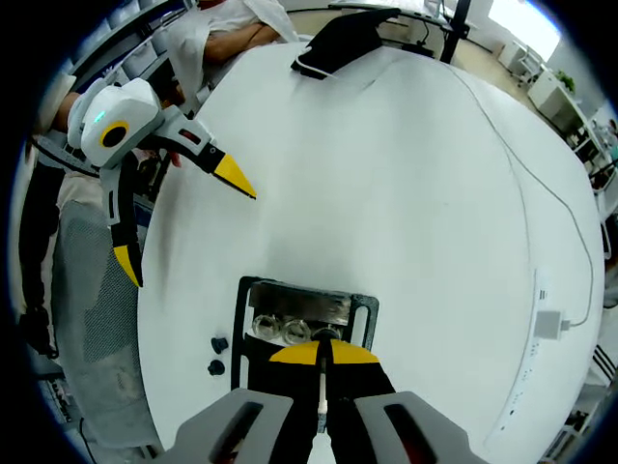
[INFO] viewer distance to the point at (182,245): 21.2 cm
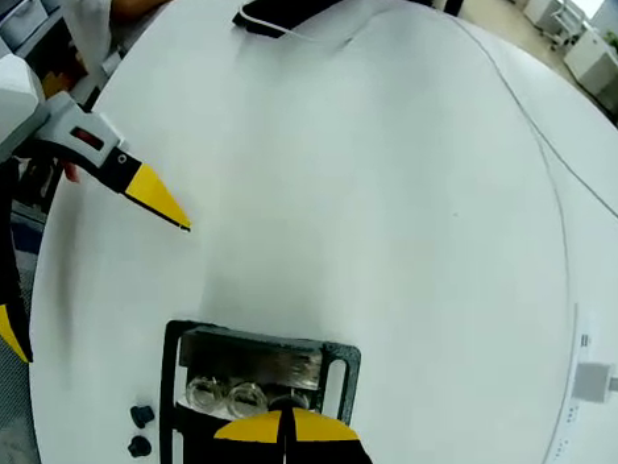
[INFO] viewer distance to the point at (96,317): 17.3 cm
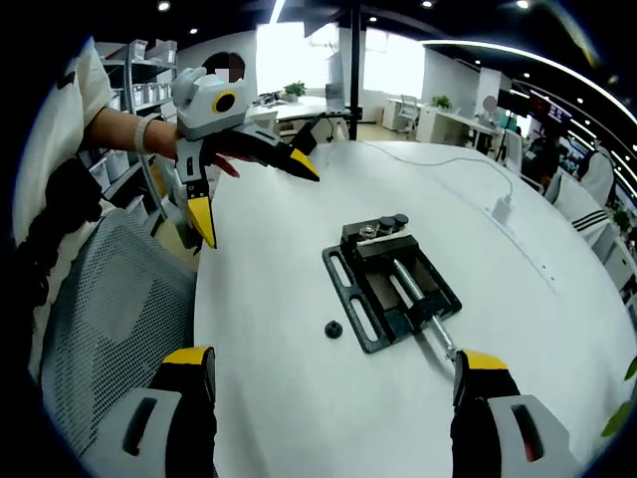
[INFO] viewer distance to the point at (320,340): 20.5 cm
